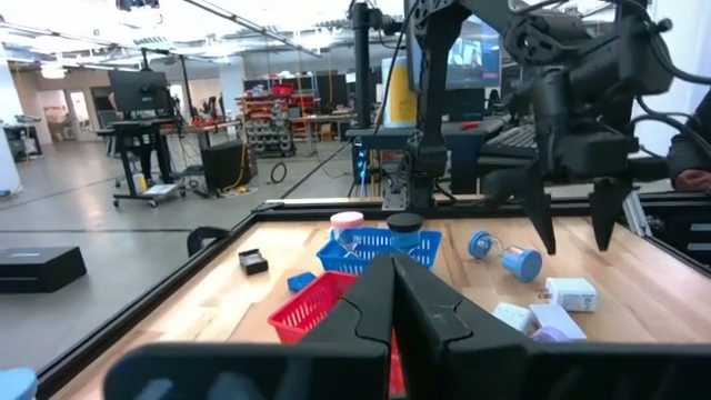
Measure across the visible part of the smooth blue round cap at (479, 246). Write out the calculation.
Real size ≈ 4.4 cm
Endpoints: (474, 257), (487, 231)
Size in pixels = √((487 − 474)² + (257 − 231)²) = 29 px
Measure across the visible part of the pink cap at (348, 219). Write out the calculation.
Real size ≈ 4.3 cm
Endpoints: (330, 221), (363, 218)
Size in pixels = √((363 − 330)² + (221 − 218)²) = 33 px
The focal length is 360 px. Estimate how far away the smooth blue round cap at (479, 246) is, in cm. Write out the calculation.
Depth = focal length × real size / size in pixels = 360 × 4.4 / 29 = 54.6 cm
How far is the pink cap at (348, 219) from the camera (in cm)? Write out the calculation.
Depth = focal length × real size / size in pixels = 360 × 4.3 / 33 = 46.9 cm
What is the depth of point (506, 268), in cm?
49.9
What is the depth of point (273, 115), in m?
5.199
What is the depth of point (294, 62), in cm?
508.2
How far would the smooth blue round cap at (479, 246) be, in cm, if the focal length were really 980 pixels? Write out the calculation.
Depth = focal length × real size / size in pixels = 980 × 4.4 / 29 = 148.7 cm
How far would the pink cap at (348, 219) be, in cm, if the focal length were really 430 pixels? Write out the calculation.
Depth = focal length × real size / size in pixels = 430 × 4.3 / 33 = 56.0 cm
